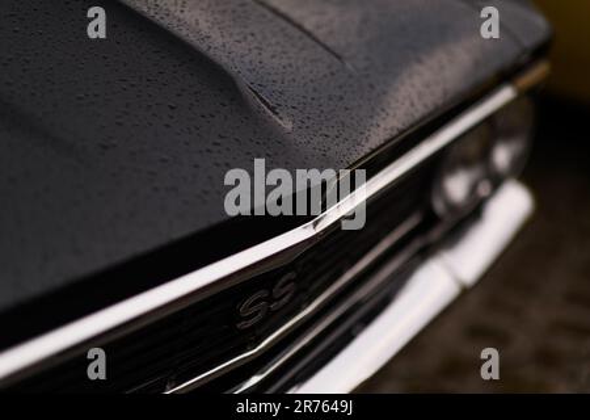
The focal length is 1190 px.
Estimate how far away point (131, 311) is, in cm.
132.5
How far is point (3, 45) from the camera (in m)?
1.463
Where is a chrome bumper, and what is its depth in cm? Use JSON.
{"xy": [428, 292], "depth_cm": 175.9}
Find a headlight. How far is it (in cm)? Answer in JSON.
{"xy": [483, 159], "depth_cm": 191.4}
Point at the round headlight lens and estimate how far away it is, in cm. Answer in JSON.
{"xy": [464, 172], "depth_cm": 188.2}
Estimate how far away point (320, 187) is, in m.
1.454
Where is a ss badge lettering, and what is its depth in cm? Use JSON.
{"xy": [266, 302], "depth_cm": 150.8}
